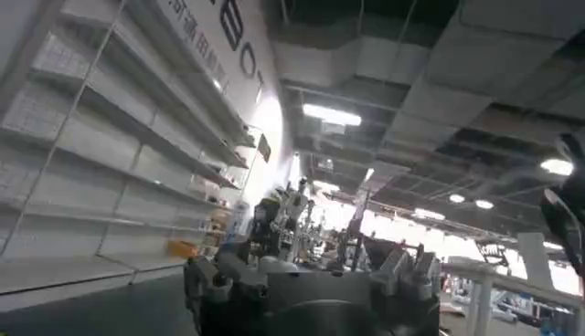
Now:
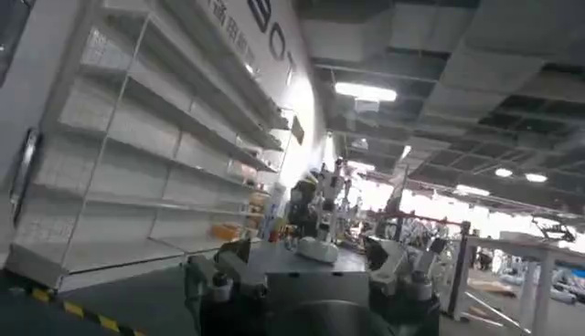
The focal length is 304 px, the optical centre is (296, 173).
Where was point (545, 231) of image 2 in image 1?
[485, 256]
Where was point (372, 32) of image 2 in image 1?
[340, 59]
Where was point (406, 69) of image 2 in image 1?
[370, 97]
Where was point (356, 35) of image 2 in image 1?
[325, 61]
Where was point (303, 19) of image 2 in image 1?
[274, 41]
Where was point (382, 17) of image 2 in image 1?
[349, 47]
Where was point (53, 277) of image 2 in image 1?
out of view
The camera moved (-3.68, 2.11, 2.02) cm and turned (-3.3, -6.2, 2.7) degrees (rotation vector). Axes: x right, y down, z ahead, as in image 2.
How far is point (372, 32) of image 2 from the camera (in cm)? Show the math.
In image 1: (340, 59)
Lens distortion: small
Corrected for the turn = (340, 59) rotated by (3.3, 6.2, -2.7) degrees = (370, 33)
Disparity in x = 370 - 372 = -2 px, too small to triangulate
Depth by eye ~ 433.6 cm
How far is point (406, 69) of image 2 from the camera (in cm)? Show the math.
In image 1: (370, 97)
Lens distortion: small
Corrected for the turn = (370, 97) rotated by (3.3, 6.2, -2.7) degrees = (403, 71)
Disparity in x = 403 - 406 = -3 px, too small to triangulate
Depth by eye ~ 503.9 cm
